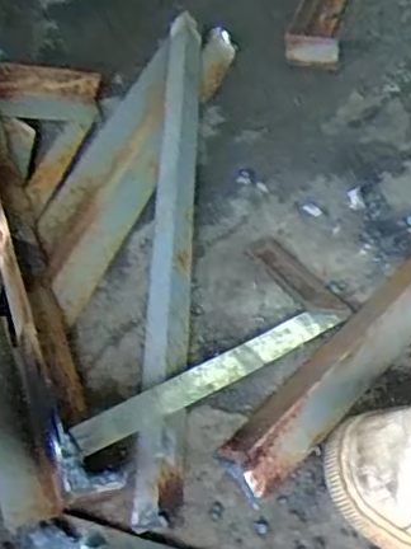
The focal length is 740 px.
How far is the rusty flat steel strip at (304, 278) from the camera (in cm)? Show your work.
Edges: (259, 239), (345, 315)
Real size ≈ 10.0 cm
Size in the image = √((345 - 259)² + (315 - 239)²) = 115 px
Distance from the camera = focal length × real size / size in the image = 740 × 10.0 / 115 = 64.3 cm
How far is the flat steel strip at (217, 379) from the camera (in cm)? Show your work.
Edges: (76, 443), (337, 313)
Real size ≈ 22.1 cm
Size in the image = √((337 - 76)² + (443 - 313)²) = 292 px
Distance from the camera = focal length × real size / size in the image = 740 × 22.1 / 292 = 56.0 cm
